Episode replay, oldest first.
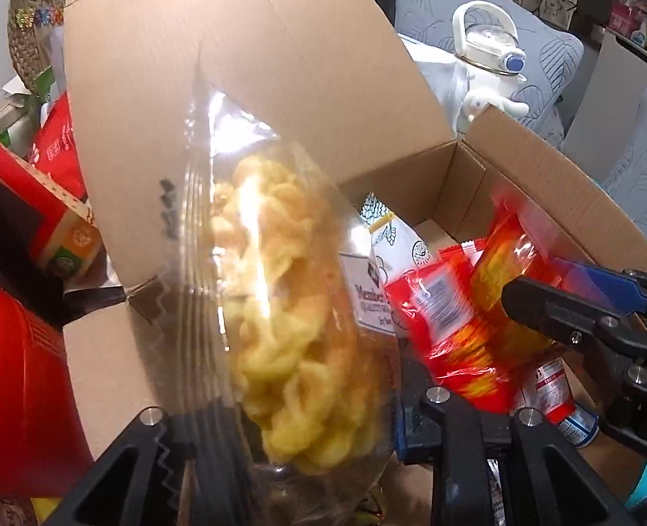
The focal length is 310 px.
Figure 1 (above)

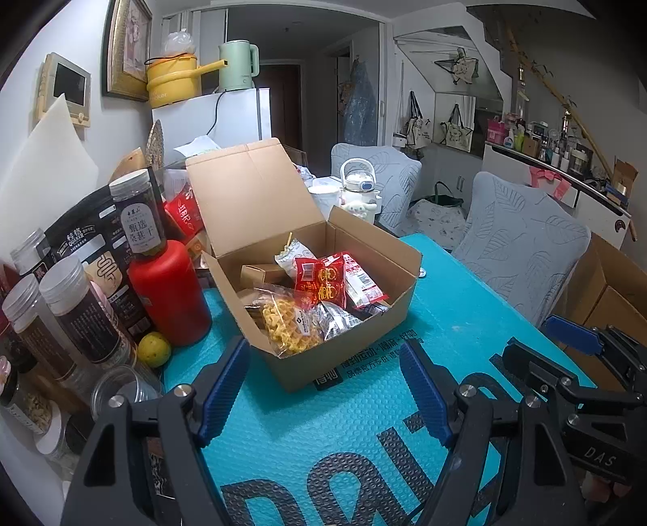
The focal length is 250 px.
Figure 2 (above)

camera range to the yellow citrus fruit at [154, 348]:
11.5 inches
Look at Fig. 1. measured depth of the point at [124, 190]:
5.0 inches
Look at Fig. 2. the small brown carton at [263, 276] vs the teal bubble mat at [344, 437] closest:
the teal bubble mat
